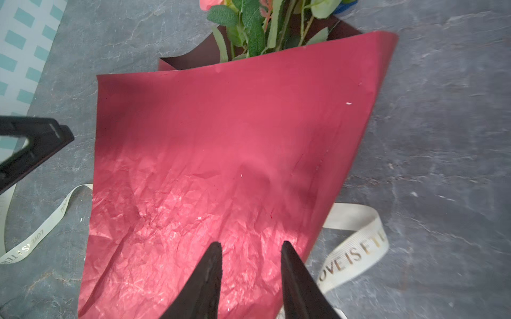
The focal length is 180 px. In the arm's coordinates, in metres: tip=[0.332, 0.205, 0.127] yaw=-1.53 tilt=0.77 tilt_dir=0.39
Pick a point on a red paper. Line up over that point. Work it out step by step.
Red paper: pixel (227, 144)
Spot straight below the gripper: (273, 233)
Error right in the picture ≈ -0.036 m
Error up in the picture ≈ 0.074 m
Picture right, in the arm's axes = (cos(yaw), sin(yaw)) = (cos(-1.53), sin(-1.53)) = (0.041, -0.999)
Picture up, in the arm's axes = (-sin(yaw), cos(yaw)) = (0.999, 0.041)
Move = error right × picture right + error up × picture up = -0.036 × (0.041, -0.999) + 0.074 × (0.999, 0.041) = (0.072, 0.039) m
Target = tip + move = (0.332, 0.205) + (0.072, 0.039) = (0.404, 0.244) m
Distance to move = √(0.072² + 0.039²) = 0.082 m
Lined up before the move (within 0.02 m)? 0.082 ≥ 0.02, so no
